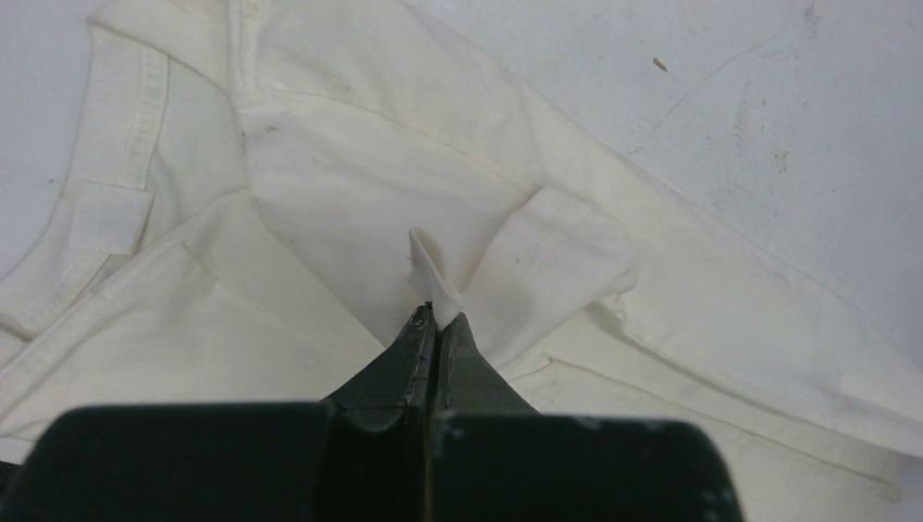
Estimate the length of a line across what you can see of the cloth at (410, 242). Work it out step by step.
True size: about 49.0 cm
Edge pixels: (58, 205), (819, 287)
Size in pixels = sqrt((819 - 58)^2 + (287 - 205)^2) = 765 px
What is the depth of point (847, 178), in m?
0.360
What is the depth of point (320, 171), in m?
0.230
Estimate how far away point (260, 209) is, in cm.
23.0
